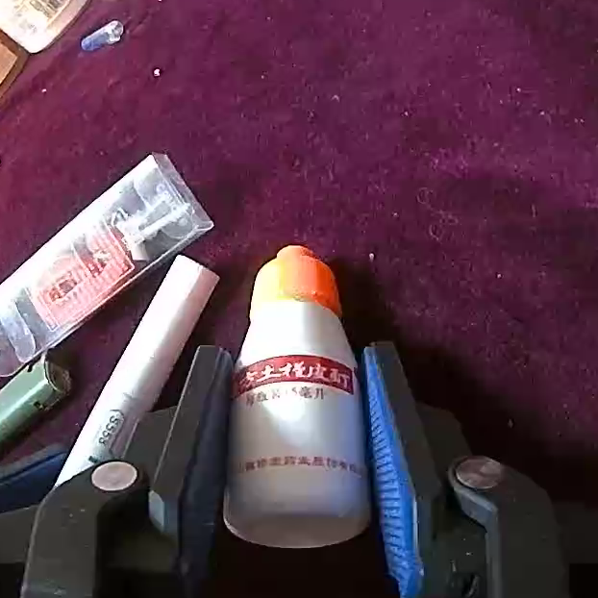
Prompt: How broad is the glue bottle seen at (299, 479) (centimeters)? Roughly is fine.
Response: 2

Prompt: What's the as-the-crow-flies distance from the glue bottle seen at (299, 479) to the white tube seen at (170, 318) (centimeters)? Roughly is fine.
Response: 8

